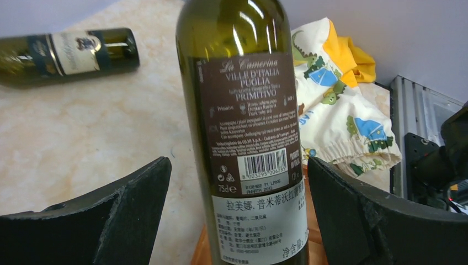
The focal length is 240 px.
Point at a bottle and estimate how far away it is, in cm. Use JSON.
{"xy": [233, 34], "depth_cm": 12.4}
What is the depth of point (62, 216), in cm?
6.2
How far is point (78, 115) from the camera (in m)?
0.379
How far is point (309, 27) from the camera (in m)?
0.468
